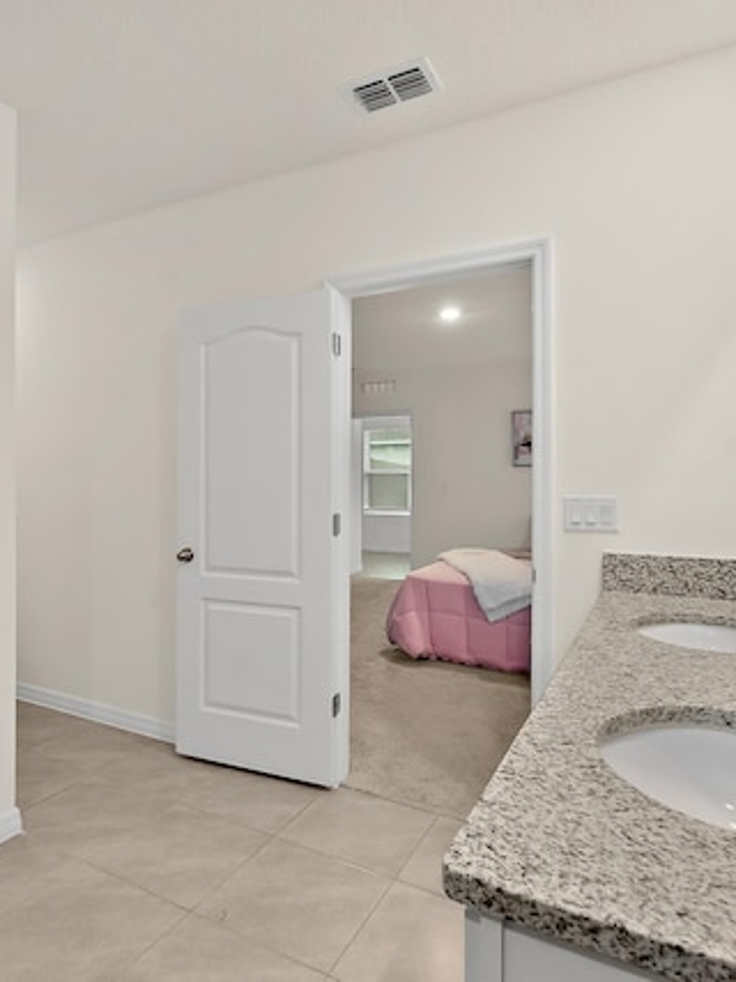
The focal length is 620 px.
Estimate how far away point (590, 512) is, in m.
2.096
